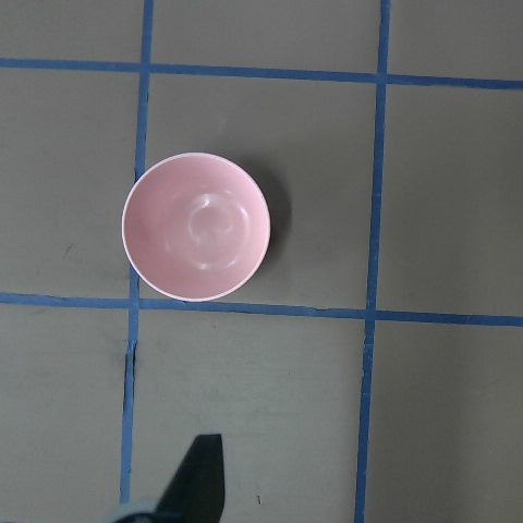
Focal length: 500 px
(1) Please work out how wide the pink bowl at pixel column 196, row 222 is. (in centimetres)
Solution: 13.3
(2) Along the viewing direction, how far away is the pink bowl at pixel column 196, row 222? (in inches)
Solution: 19.9
